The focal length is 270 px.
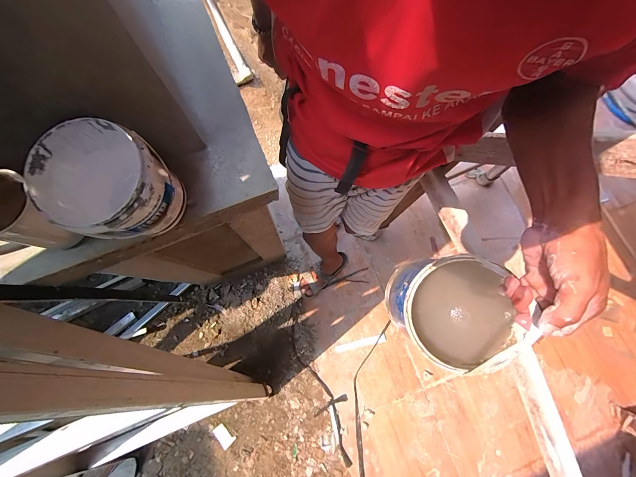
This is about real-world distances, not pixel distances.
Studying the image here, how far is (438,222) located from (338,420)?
36.98 inches

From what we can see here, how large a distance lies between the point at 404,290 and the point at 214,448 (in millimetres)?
956

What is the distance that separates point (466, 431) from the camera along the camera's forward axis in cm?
103.8

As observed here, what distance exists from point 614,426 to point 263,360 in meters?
1.355

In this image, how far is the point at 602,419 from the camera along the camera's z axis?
1036 mm

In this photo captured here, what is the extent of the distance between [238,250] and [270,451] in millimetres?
737

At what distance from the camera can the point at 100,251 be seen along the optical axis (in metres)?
0.389

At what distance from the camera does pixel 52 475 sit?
661 mm

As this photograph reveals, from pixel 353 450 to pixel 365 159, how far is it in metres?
1.087

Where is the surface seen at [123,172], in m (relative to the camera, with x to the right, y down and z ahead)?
(-0.273, -0.093, 0.380)

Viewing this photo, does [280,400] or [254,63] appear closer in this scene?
[280,400]

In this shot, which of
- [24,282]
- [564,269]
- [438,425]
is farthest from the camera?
[438,425]

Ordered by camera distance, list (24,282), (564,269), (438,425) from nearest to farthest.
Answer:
1. (564,269)
2. (24,282)
3. (438,425)

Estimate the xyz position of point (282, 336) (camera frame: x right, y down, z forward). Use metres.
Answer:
(-0.145, 0.396, 1.089)

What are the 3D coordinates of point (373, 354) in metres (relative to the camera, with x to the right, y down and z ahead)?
(0.228, 0.474, 1.107)

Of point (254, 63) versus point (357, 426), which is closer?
point (357, 426)

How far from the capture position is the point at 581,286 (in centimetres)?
23.1

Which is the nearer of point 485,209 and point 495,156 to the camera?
point 495,156

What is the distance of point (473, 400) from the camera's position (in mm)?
1063

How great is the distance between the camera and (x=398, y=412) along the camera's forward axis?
3.460ft

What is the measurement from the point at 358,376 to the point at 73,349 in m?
0.932

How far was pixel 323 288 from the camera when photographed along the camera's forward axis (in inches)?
44.95

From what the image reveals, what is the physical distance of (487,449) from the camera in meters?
1.023
